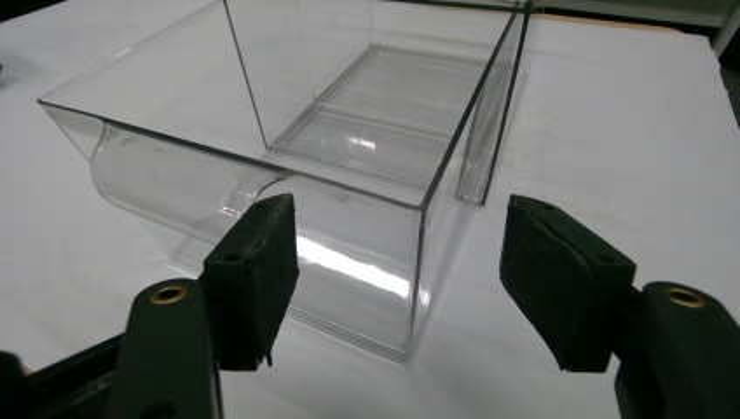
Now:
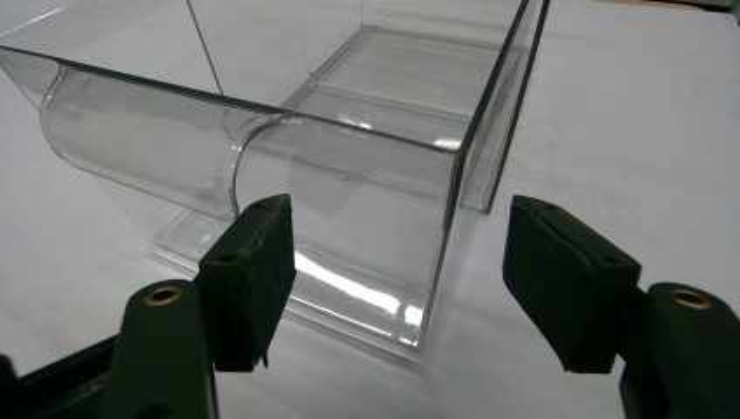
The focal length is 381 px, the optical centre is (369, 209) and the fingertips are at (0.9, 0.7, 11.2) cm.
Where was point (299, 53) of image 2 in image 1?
[305, 76]
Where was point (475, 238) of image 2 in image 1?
[471, 225]
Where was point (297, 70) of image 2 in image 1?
[302, 94]
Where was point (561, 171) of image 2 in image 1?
[547, 171]
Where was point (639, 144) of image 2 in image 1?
[617, 148]
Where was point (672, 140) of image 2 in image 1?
[647, 145]
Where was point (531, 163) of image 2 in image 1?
[521, 164]
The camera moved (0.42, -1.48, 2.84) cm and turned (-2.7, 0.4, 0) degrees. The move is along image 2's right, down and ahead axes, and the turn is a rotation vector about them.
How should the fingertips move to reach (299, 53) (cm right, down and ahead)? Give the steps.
In image 1: (305, 76)
Lens distortion: small, but the shift is too small to rely on once the turn is undone
Depth: about 27.0 cm
Right of the camera = (x - centre x) * depth / focal length = (299 - 369) * 27.0 / 381 = -5.0 cm
Down from the camera = (y - centre y) * depth / focal length = (53 - 209) * 27.0 / 381 = -11.1 cm
Offset = (right, down, depth) - fingertips = (-5.0, -11.1, 27.0) - (0.9, 0.7, 11.2) = (-5.9, -11.8, 15.8) cm
Between the fingers? no
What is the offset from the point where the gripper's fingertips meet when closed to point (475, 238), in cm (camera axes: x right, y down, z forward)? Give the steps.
In image 1: (471, 225)
Lens distortion: small
Corrected for the turn = (471, 225) rotated by (2.7, -0.4, 0) degrees = (468, 207)
Disparity in y = 207 - 238 = -31 px
Pixels from centre = 207 - 209 = -2 px
Depth = (focal length * move down - pixels from centre * move ahead) / disparity = (381 * (-1.48) - (-2) * 2.84) / (-31) = (-563.88 - (-5.68)) / (-31) = -558.2 / (-31) = 18.0 cm
Right of the camera = (x - centre x) * depth / focal length = (475 - 369) * 18.0 / 381 = 5.0 cm
Down from the camera = (y - centre y) * depth / focal length = (238 - 209) * 18.0 / 381 = 1.4 cm
Offset = (right, down, depth) - fingertips = (5.0, 1.4, 18.0) - (0.9, 0.7, 11.2) = (4.1, 0.7, 6.8) cm
Between the fingers? no
